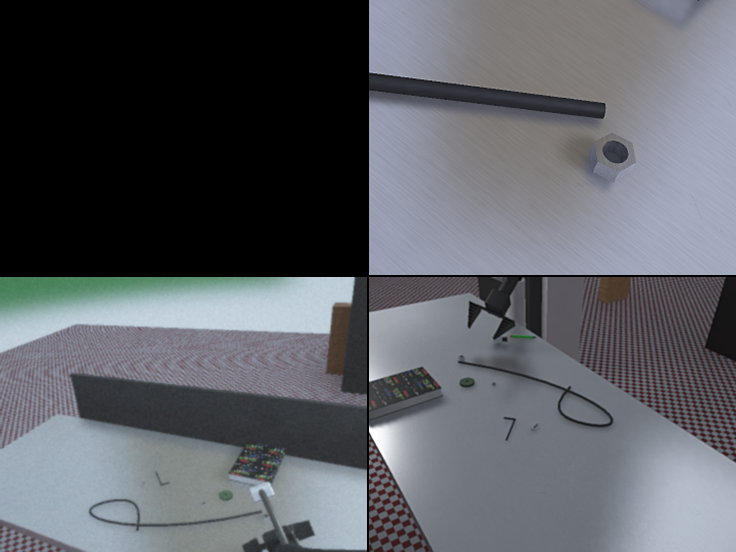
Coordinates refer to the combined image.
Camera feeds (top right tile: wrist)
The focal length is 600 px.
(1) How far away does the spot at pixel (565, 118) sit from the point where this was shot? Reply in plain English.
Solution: 25.4cm, roughly.
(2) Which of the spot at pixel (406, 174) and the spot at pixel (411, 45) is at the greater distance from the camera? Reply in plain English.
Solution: That's the spot at pixel (411, 45).
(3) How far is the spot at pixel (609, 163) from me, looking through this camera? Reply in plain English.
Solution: Estimated at 23.5cm.
